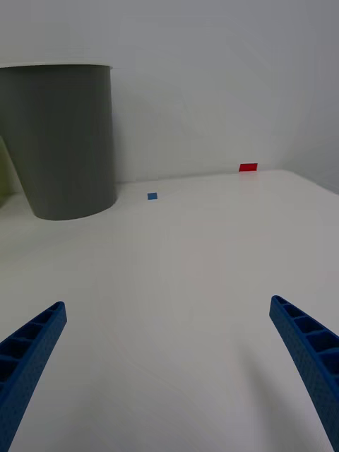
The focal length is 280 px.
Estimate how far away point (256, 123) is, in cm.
62.3
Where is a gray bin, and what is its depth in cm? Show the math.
Pixel: (59, 138)
Edge pixels: (53, 65), (61, 220)
Size in the image = sqrt((61 - 53)^2 + (220 - 65)^2) = 155 px
Physical size: about 23.0 cm
Distance = focal length * physical size / size in the image = 280 * 23.0 / 155 = 41.5 cm
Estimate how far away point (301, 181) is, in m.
0.58
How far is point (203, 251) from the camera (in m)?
0.35
